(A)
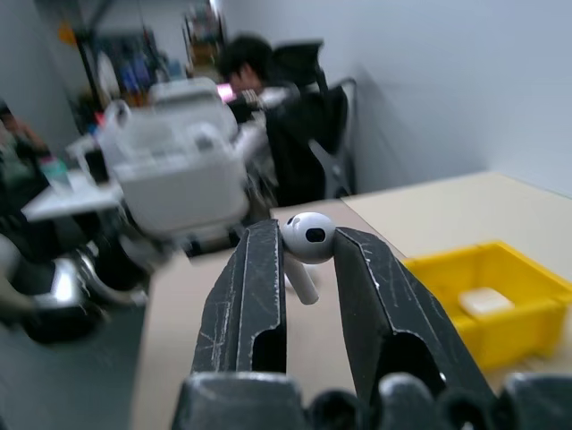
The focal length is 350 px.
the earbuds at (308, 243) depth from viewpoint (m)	0.096
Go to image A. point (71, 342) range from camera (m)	0.331
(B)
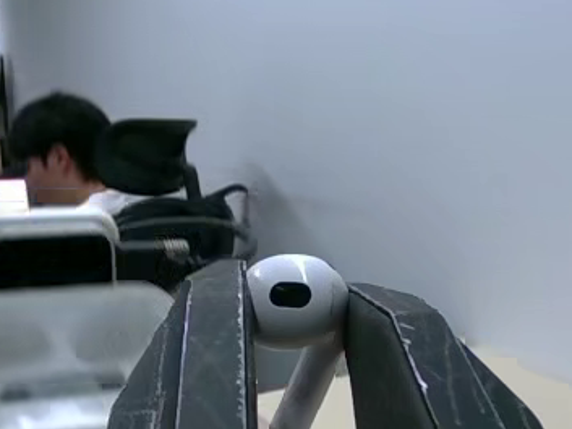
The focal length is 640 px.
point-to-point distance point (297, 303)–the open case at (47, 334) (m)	0.095
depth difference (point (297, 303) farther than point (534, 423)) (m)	0.032
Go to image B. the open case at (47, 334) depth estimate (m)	0.164
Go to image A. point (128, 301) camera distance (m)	0.345
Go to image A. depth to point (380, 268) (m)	0.070
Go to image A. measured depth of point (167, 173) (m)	0.157
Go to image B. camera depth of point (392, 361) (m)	0.073
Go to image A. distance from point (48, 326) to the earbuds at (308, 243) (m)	0.318
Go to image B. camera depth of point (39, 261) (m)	0.205
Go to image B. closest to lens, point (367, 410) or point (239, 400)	point (239, 400)
